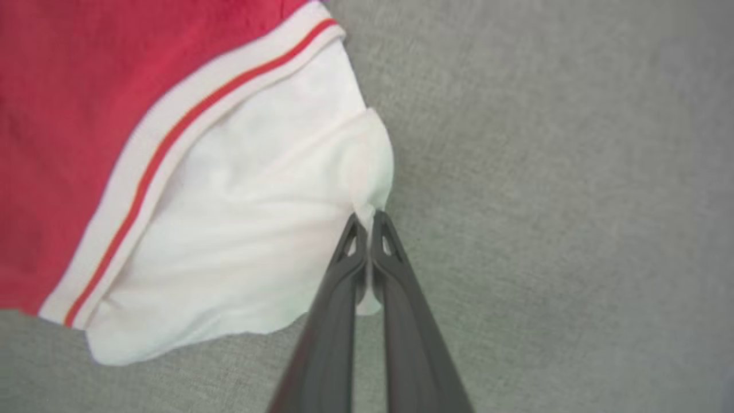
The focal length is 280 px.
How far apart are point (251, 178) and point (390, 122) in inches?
2.45

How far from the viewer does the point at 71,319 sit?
0.11m

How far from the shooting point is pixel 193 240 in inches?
4.39

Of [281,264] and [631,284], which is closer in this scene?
[281,264]

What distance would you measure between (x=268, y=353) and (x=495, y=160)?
13.5 cm

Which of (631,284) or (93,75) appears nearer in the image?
(93,75)

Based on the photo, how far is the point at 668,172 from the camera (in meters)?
0.14

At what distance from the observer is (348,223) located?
9.8cm

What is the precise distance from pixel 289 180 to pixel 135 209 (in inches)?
2.47

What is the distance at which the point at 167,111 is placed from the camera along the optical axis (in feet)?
0.35

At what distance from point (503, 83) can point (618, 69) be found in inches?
2.56

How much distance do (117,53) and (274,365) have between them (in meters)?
0.15

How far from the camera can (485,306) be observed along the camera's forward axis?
131mm

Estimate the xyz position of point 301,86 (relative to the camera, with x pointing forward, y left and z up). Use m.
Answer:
(0.113, 0.026, 0.047)

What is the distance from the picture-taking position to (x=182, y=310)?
0.11m

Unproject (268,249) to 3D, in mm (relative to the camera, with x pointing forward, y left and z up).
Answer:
(114, 40, -19)

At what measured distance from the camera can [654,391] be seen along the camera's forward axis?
0.15 m

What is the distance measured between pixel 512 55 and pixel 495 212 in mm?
72

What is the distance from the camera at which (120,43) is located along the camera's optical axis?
10.5 centimetres

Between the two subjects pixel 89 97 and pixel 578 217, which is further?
pixel 578 217

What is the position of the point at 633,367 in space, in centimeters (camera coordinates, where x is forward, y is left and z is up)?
(14.3, -14.5, -8.9)
